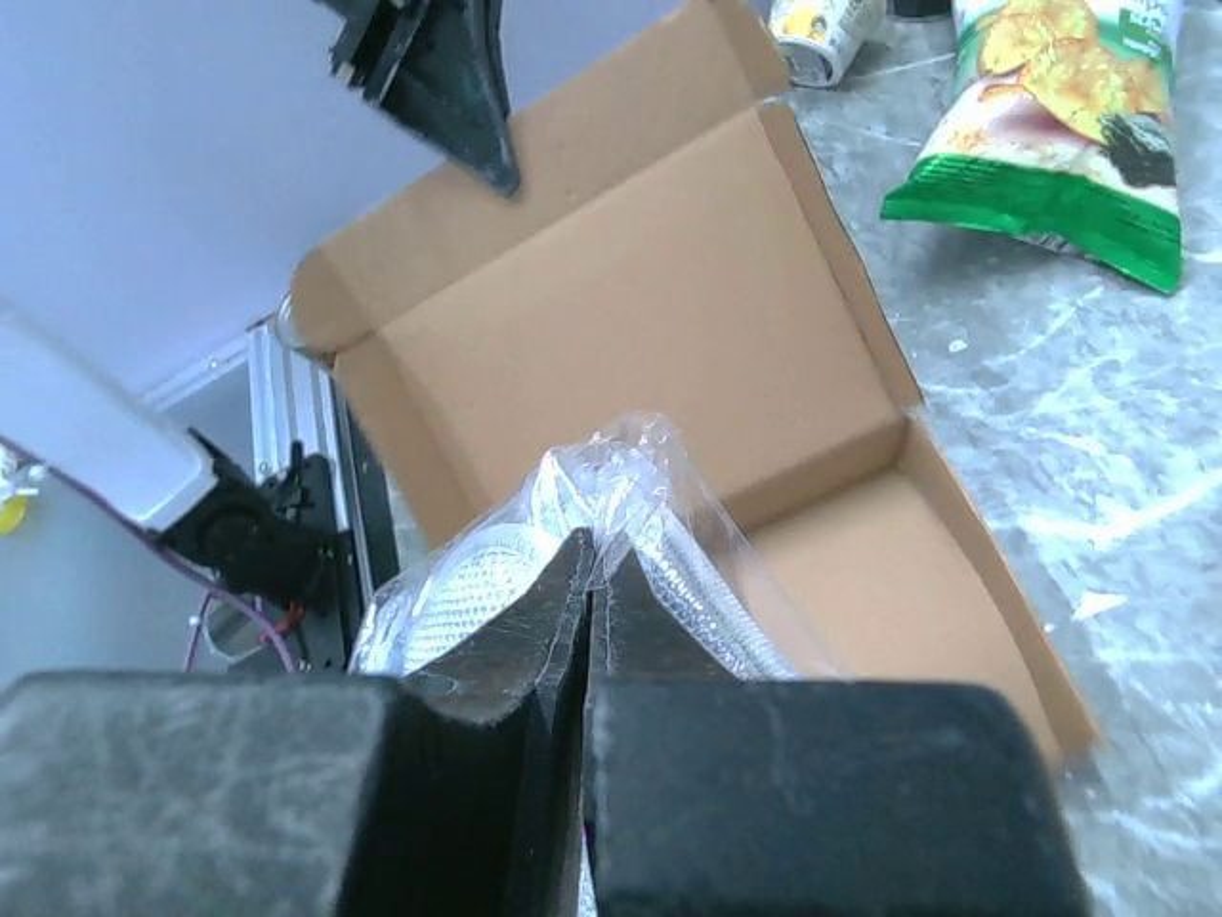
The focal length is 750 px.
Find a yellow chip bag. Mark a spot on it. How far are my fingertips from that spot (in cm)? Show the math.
Where the fingertips would meet: pixel (598, 548), depth ≈ 14.9 cm
Yellow chip bag: pixel (1051, 148), depth ≈ 42.2 cm
Ahead = object depth − fingertip depth = 42.2 − 14.9 = 27.3 cm
Right of the fingertips ≈ 24.7 cm
Down from the fingertips ≈ -19.2 cm
Straight-line distance = √(ahead² + right² + down²) = √(27.3² + 24.7² + (-19.2)²) = 41.5 cm
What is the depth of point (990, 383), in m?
0.469
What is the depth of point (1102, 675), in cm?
38.7
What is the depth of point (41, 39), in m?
0.510
